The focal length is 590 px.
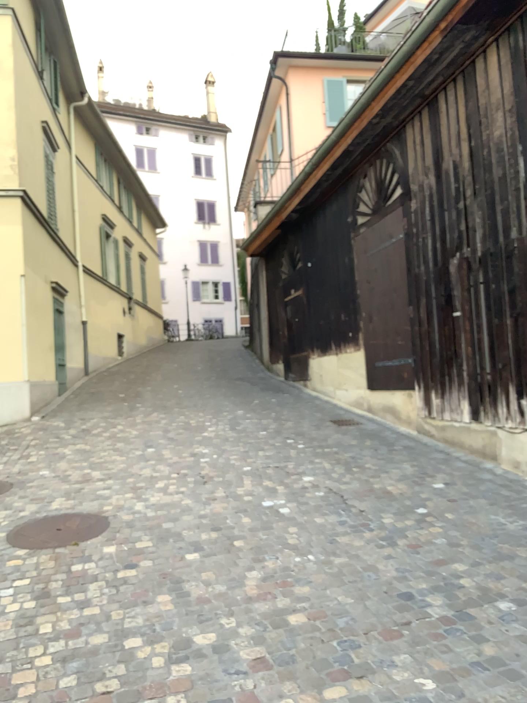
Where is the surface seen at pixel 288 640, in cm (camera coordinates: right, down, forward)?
(11, 139, 283)

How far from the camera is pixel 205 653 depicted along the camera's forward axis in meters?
2.75

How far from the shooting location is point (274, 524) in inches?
173

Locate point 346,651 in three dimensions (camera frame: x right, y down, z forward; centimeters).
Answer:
(37, 138, 272)

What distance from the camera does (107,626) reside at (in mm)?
3021

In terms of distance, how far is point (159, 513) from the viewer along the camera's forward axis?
4.77 m

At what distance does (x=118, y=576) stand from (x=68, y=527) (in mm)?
1077

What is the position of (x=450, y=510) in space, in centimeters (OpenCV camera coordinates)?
(144, 125, 459)

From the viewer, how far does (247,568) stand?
12.0 feet

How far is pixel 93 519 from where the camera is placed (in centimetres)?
466

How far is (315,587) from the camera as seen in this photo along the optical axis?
11.0 feet

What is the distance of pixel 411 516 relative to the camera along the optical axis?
14.8 feet

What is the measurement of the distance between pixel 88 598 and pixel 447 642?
1.93 meters

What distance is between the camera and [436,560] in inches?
145
